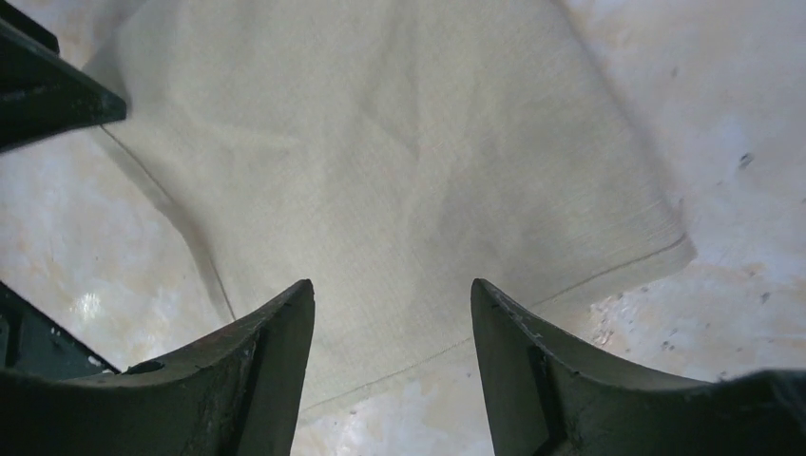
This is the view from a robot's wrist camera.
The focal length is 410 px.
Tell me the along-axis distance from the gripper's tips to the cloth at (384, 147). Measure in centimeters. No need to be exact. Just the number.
9
